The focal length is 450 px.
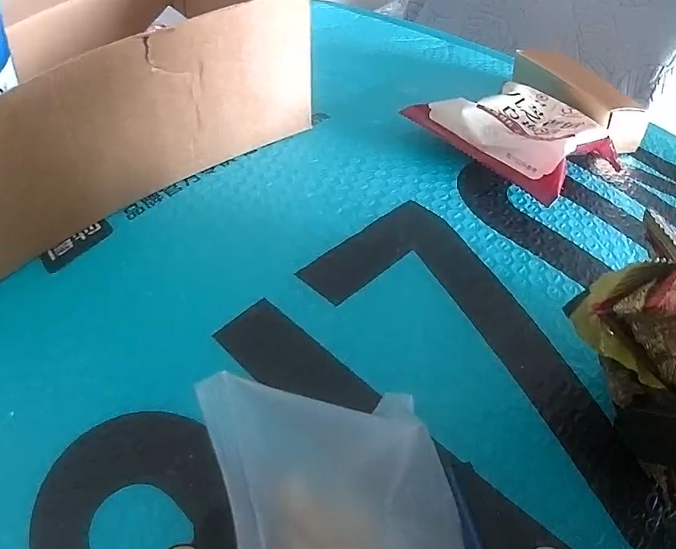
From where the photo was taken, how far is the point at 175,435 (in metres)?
0.126

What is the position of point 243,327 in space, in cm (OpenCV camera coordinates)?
(-3.3, 1.8, 15.5)

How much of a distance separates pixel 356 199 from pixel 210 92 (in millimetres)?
87

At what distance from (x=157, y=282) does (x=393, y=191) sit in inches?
4.44

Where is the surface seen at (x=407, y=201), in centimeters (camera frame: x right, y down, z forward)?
(3.2, -3.4, 20.4)

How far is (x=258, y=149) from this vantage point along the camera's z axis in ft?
0.785

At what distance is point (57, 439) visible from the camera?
0.406 feet

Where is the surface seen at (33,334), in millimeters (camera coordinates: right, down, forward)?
(-126, 19, 155)

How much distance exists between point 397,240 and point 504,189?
0.073 metres

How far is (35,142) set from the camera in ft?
0.499

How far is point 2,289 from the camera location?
173 mm

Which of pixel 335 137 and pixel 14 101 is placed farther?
pixel 335 137

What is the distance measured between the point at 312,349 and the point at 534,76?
261 millimetres

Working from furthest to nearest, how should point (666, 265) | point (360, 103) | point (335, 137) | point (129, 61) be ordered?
point (360, 103) → point (335, 137) → point (129, 61) → point (666, 265)

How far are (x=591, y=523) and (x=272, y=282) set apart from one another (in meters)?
0.138

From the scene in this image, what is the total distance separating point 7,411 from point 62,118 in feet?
0.383

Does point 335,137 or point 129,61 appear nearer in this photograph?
point 129,61

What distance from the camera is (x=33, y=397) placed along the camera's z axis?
13.4cm

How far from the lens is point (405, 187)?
0.213m

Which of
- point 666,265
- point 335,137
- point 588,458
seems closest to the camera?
point 666,265

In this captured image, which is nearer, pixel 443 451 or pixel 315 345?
pixel 443 451

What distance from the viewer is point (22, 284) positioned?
0.572ft

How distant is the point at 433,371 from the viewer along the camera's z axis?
5.58 inches
